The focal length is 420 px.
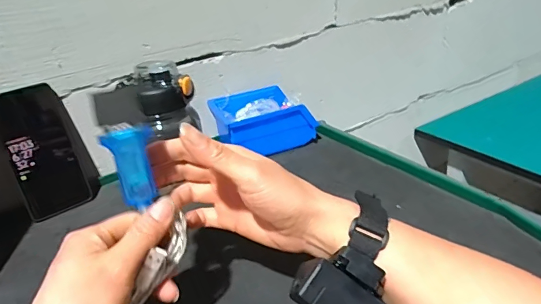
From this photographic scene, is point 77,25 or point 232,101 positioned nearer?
point 77,25

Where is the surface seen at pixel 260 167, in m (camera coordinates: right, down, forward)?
(-0.007, 0.011, 0.301)

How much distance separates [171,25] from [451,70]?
67.4 cm

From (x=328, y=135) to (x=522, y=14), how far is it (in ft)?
2.52

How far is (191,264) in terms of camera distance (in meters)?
0.44

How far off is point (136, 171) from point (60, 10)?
0.32m

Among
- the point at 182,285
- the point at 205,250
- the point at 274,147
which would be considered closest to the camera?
the point at 182,285

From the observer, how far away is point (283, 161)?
2.058 ft

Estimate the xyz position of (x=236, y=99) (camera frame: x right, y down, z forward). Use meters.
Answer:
(-0.054, -0.083, 0.670)

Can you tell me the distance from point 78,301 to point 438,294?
23.2 cm

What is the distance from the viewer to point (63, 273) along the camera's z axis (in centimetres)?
25.3

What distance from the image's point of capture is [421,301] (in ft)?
0.97

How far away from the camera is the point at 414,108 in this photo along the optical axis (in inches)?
37.76

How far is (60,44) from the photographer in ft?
1.74

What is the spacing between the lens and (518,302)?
28.4 cm

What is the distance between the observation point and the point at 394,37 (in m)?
0.85

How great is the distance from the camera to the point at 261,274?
1.349 feet

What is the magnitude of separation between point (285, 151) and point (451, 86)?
55.4 cm

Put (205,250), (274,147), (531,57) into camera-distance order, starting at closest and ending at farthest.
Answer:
1. (205,250)
2. (274,147)
3. (531,57)

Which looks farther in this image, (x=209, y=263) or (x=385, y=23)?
(x=385, y=23)

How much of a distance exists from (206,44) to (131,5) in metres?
0.12

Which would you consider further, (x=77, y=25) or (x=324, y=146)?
(x=324, y=146)

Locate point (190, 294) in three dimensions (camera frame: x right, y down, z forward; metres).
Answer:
(-0.075, 0.134, 0.398)
